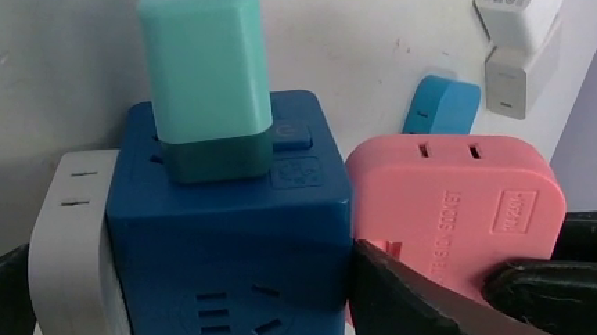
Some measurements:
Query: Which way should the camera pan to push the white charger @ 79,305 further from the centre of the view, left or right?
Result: right
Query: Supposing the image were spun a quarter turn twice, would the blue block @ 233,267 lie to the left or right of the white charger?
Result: left
